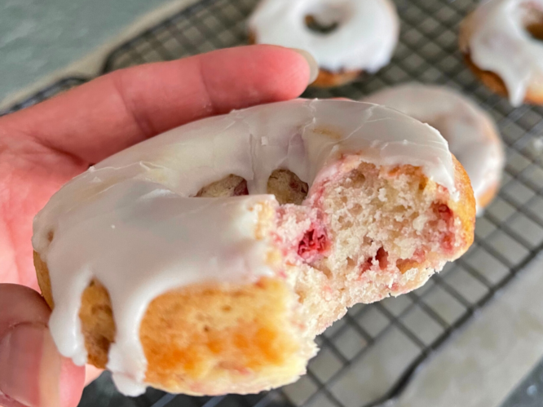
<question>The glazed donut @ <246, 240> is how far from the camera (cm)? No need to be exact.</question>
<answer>About 14 centimeters</answer>
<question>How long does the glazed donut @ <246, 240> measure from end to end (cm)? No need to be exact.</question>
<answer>About 8 centimeters</answer>
